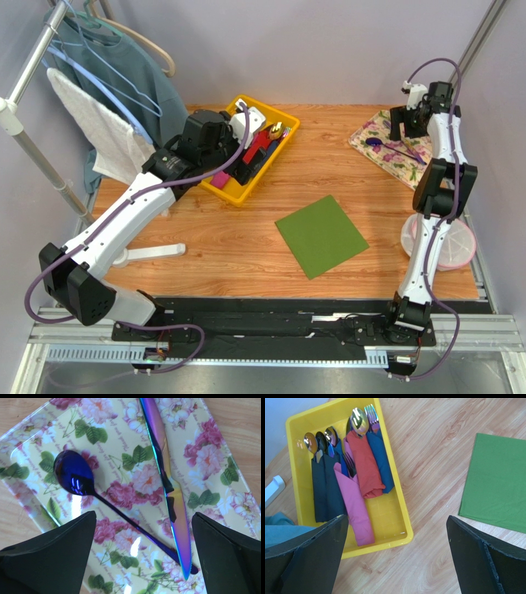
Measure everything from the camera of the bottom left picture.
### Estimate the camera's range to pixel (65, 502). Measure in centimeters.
20.5 cm.

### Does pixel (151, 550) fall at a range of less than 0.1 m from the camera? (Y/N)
N.

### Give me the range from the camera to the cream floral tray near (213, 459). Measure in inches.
7.1 in.

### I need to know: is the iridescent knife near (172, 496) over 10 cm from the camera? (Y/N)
Y.

